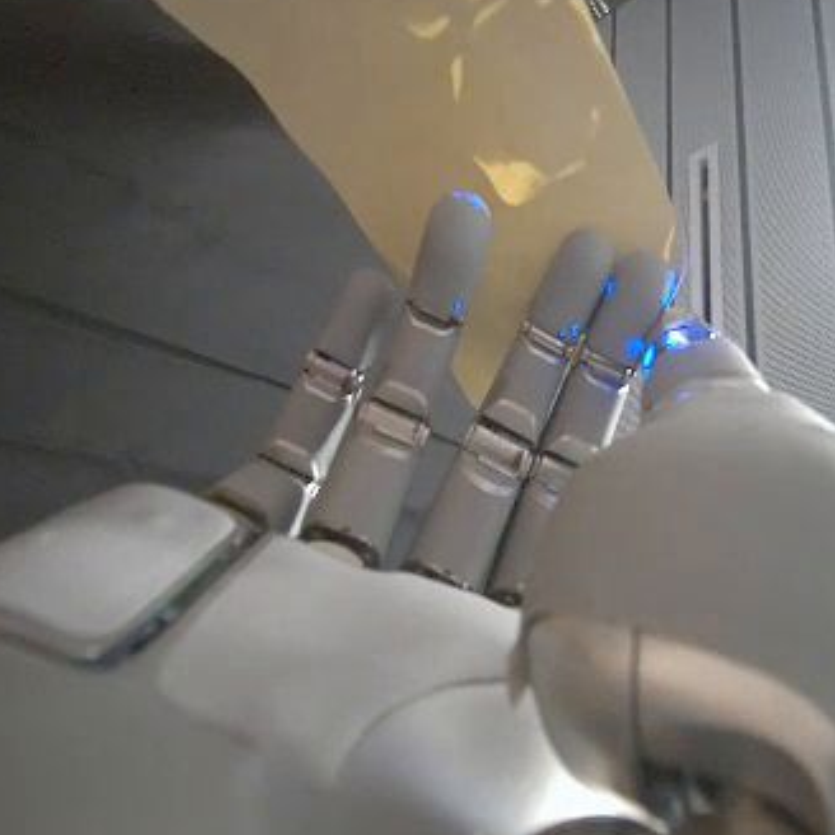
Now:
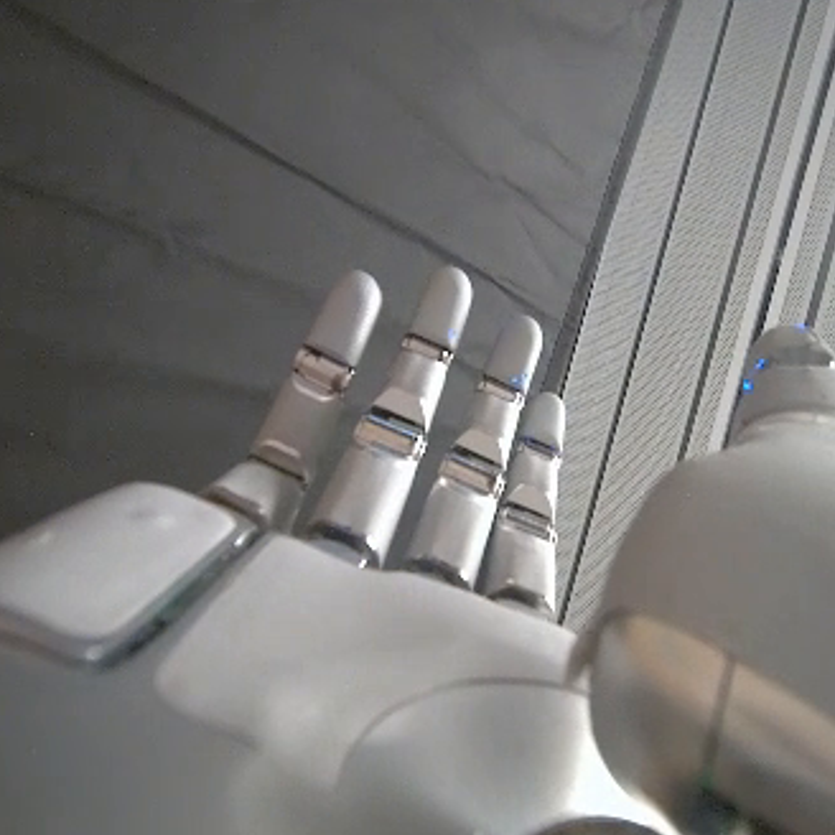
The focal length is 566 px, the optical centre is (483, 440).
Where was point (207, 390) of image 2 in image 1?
hidden
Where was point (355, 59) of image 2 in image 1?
[291, 269]
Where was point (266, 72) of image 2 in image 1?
[209, 293]
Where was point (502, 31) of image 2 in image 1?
hidden
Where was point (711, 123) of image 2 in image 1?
hidden
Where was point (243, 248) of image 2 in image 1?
[199, 454]
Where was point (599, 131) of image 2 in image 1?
hidden
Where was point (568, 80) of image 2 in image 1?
hidden
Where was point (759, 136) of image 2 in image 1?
hidden
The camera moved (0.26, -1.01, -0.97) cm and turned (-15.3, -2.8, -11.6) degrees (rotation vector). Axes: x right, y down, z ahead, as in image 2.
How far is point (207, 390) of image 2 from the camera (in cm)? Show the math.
Match in image 1: hidden, so can't triangulate
Depth by eye ≈ 43.9 cm
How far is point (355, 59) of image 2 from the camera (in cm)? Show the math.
Match in image 1: (291, 269)
Lens distortion: small, but non-square pixels can throw off triangulation
Depth by eye ≈ 47.0 cm
